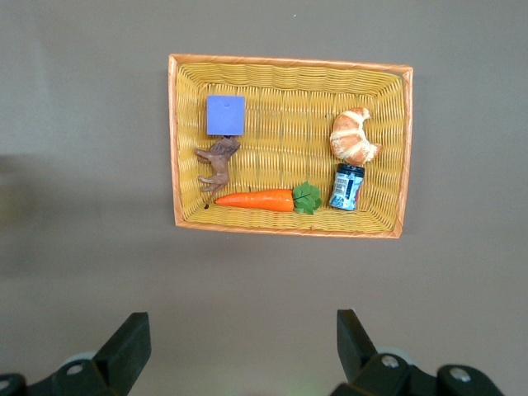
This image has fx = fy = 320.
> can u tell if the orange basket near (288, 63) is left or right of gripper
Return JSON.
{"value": "right"}
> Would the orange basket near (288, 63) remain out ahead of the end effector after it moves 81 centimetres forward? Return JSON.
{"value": false}
